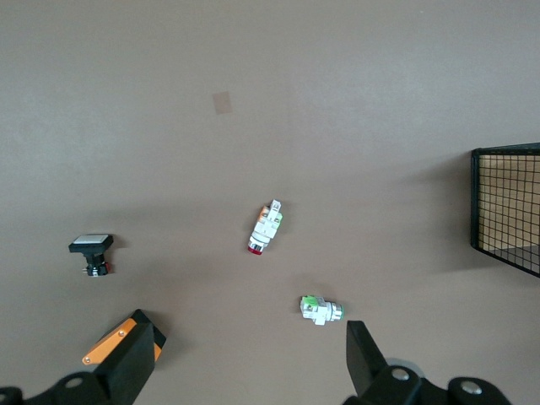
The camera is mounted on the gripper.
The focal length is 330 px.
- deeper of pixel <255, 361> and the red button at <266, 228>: Pixel <255, 361>
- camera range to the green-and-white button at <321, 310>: 488 millimeters
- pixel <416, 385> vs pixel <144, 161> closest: Pixel <416, 385>
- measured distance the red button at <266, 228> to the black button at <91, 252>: 251 millimeters
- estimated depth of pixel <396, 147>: 485 millimeters
